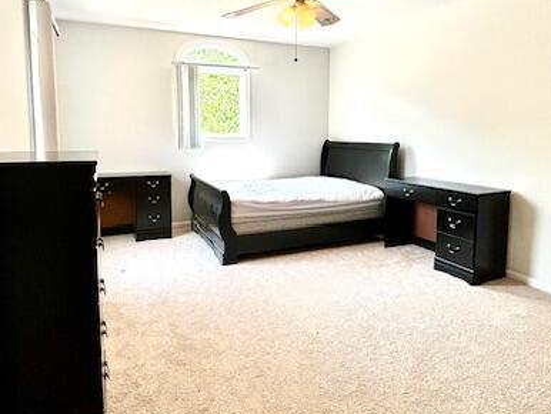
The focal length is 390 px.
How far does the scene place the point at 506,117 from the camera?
3308 millimetres

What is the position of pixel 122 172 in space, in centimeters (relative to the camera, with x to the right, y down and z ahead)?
(-182, -43, 447)

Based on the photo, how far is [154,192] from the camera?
4.31 meters

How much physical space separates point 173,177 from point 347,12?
9.05 feet

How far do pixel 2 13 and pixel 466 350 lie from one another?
10.5 ft

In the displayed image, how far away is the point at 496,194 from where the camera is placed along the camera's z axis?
3.27m

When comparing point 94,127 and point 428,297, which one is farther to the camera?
point 94,127

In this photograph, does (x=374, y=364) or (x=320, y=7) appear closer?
(x=374, y=364)

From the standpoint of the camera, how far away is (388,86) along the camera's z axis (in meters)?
4.49

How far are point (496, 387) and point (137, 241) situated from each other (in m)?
3.50

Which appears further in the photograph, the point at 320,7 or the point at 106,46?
the point at 106,46

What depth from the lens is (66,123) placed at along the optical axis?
419cm

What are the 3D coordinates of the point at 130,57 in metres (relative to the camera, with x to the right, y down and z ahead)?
(-1.71, -1.76, 4.32)

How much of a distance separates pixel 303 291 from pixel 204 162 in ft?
8.01

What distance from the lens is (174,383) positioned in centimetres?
201

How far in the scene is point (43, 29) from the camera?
2.69 metres

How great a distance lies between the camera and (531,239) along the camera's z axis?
3.27 metres

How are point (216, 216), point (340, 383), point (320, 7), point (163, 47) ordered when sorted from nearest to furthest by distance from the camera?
point (340, 383) < point (320, 7) < point (216, 216) < point (163, 47)

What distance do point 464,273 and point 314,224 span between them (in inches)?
55.4

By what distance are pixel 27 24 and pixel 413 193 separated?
3.56 m

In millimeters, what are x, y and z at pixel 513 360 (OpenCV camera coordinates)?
(1308, 832, 2279)

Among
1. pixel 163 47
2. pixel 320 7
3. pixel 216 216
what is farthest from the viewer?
pixel 163 47

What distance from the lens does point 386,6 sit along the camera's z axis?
3647 mm
